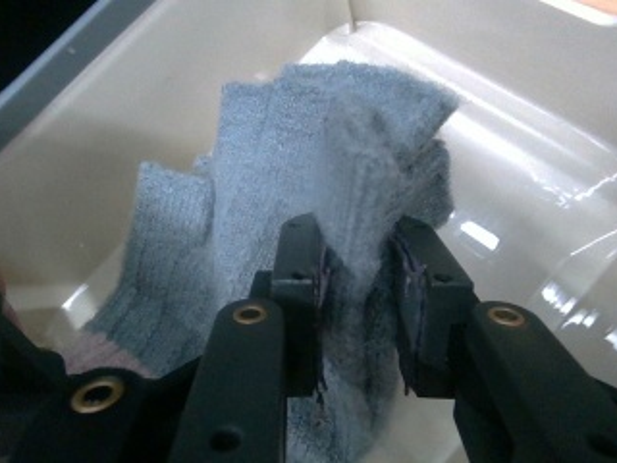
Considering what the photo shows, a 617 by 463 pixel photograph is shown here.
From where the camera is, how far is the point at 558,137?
0.178 m

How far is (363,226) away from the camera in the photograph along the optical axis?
9.0cm

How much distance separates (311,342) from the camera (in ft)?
0.251

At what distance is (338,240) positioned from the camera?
3.64 inches

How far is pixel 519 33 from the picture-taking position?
0.538ft

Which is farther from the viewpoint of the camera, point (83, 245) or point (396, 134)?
point (83, 245)

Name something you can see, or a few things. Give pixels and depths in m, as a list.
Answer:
- grey glove (309, 153): 0.118 m
- bin (519, 193): 0.175 m

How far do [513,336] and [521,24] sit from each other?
14.4cm

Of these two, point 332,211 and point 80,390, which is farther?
point 332,211

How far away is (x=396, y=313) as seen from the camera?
0.094 m

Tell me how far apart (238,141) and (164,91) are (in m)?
0.073

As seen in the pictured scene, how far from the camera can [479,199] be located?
0.585 ft

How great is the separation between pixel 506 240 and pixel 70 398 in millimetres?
162

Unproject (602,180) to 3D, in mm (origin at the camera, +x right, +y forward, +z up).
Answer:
(120, 169, 21)

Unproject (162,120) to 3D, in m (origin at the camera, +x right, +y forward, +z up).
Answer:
(-0.066, 0.189, 0.050)

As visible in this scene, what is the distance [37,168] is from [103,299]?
0.237ft

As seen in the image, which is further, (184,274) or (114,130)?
(114,130)

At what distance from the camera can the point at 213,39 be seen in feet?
0.599
